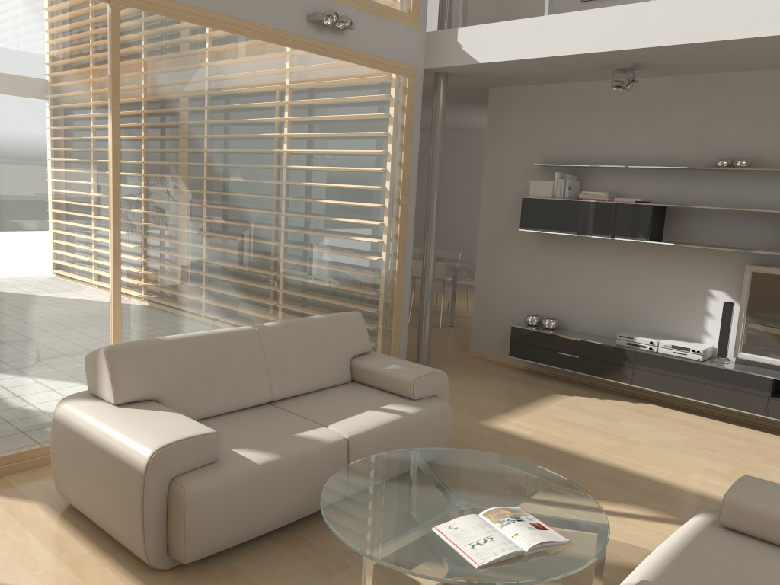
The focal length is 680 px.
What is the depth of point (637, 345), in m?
5.68
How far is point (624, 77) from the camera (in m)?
5.12
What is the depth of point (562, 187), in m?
6.08
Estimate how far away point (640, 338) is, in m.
5.68
